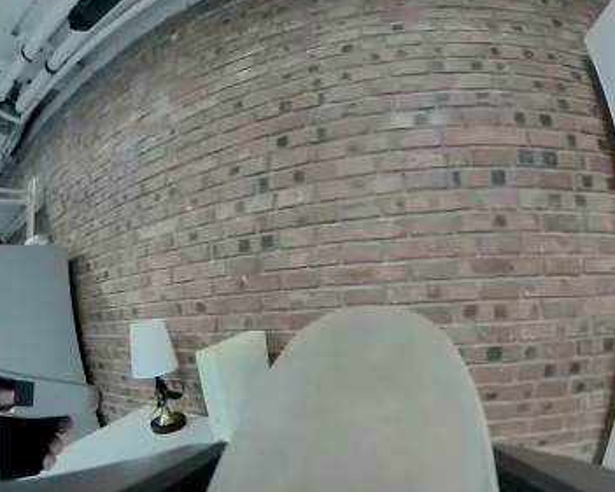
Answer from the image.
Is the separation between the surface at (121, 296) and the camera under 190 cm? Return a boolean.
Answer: True
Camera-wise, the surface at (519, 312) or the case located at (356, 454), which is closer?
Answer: The case located at (356, 454)
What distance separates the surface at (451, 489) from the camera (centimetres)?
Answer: 4 cm
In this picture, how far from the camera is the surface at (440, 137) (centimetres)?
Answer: 66 cm
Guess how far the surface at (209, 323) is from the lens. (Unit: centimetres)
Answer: 84 cm
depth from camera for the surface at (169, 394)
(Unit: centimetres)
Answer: 78 cm
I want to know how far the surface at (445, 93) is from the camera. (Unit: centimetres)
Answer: 66 cm
